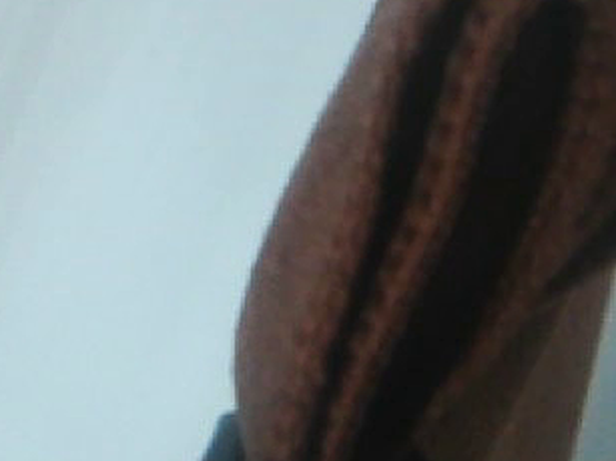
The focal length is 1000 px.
(1) What's the z-distance of point 185,217 from the camera? Round it.
Solution: Roughly 35 centimeters.
(2) What's the distance from my viewpoint to point 133,83? Round it.
Solution: I'd estimate 36 centimeters.
(3) How far off is point 133,31 from point 161,447? Round it.
Solution: Straight line: 15 centimeters.
